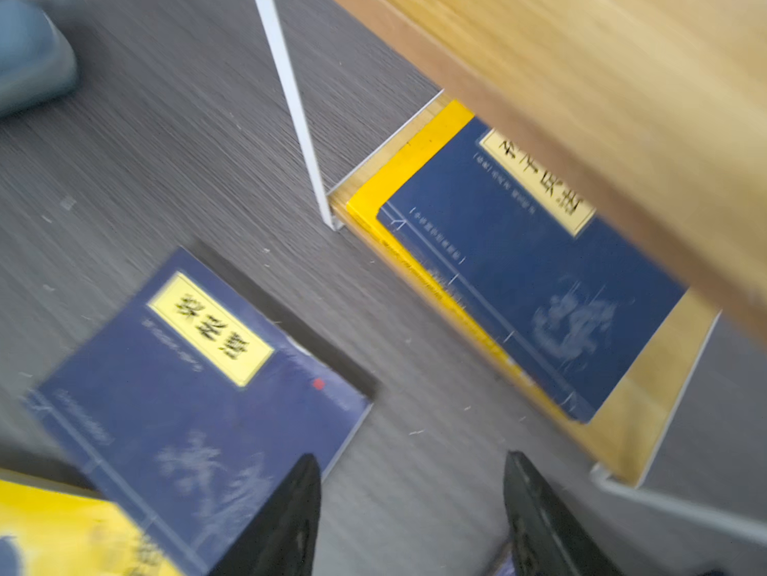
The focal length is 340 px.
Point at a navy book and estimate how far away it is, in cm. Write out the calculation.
Location: (530, 279)
Opposite edges: (418, 169), (634, 359)
Size in the image = √((634 − 418)² + (359 − 169)²) = 288 px
Real size ≈ 18.3 cm
Distance = focal length × real size / size in the image = 340 × 18.3 / 288 = 21.6 cm
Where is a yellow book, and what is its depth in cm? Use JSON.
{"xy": [407, 164], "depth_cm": 26.5}
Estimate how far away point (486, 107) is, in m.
0.099
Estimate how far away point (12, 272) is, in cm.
26.0
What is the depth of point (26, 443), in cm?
22.8
